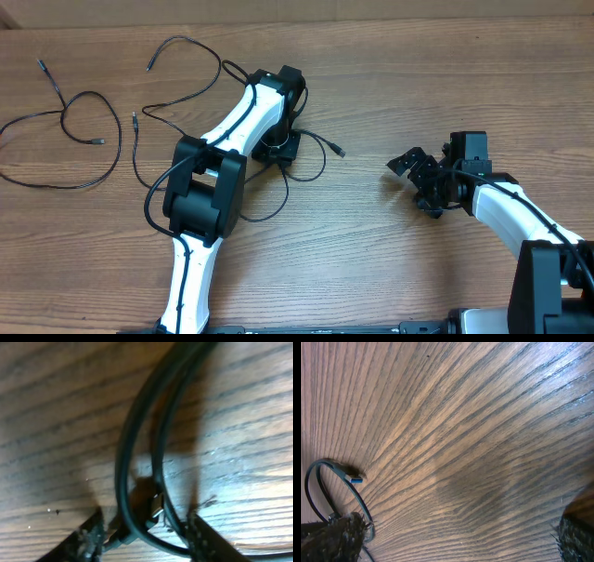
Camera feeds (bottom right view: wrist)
How big is the sideways gap from the hand to the blue-tipped plug at pixel (x=355, y=477), and which way (millimetres)?
117 millimeters to the left

Distance from the jaw tips to the blue-tipped plug at pixel (x=355, y=477) along the approach axis (millimetres)?
106 millimeters

